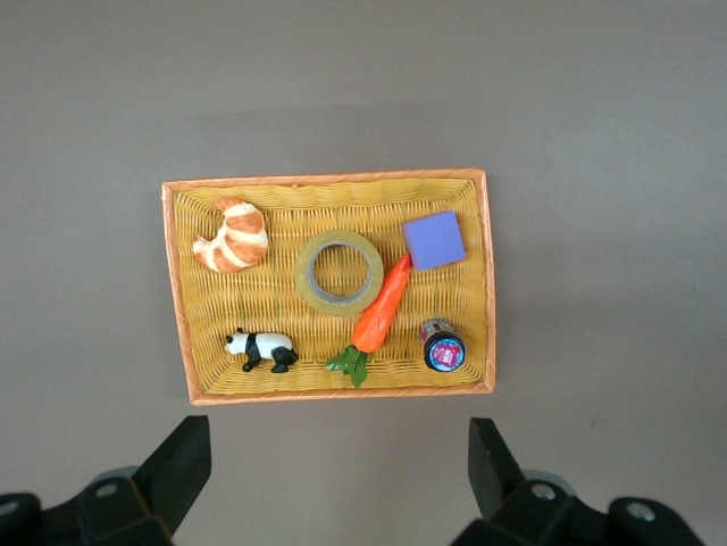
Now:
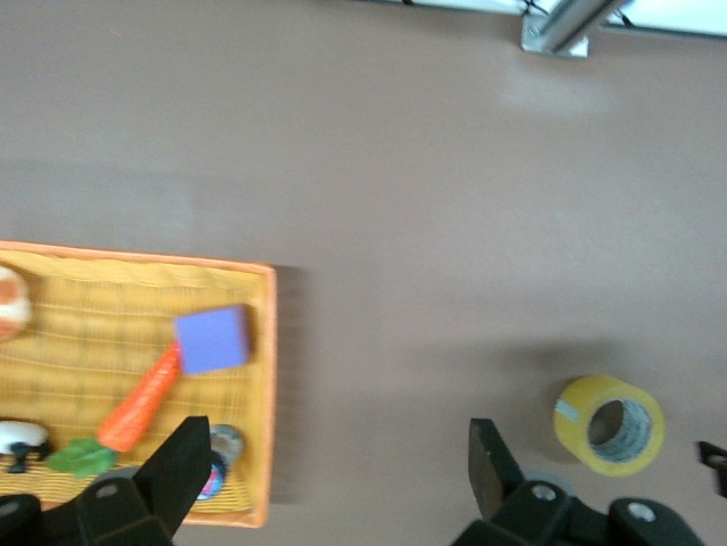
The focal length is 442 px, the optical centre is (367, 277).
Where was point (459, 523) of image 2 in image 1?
[641, 383]
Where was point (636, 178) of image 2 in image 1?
out of view
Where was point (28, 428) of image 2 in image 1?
[281, 336]
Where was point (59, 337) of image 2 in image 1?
[288, 260]
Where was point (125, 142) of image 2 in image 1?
[323, 82]
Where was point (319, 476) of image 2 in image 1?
[518, 354]
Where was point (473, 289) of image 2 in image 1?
[640, 175]
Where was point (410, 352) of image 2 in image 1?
[588, 238]
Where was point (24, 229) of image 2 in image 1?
[248, 171]
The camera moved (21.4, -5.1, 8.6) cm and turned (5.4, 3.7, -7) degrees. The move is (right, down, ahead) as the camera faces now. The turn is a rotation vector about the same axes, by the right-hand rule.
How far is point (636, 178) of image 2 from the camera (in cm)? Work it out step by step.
In image 1: out of view, so can't triangulate
Estimated depth: about 54.6 cm
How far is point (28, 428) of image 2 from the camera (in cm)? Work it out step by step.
In image 1: (281, 336)
Lens distortion: small
With the camera's turn undone = (281, 336) rotated by (-5.4, -3.7, 7) degrees = (240, 367)
Parallax in x = 240 - 28 = 212 px
Pixels from centre = 240 - 367 = -127 px
Depth = (focal length * move right - pixels from centre * move ahead) / parallax = (442 * 21.4 - (-127) * 8.6) / 212 = (9458.8 - (-1092.2)) / 212 = 10551 / 212 = 49.8 cm
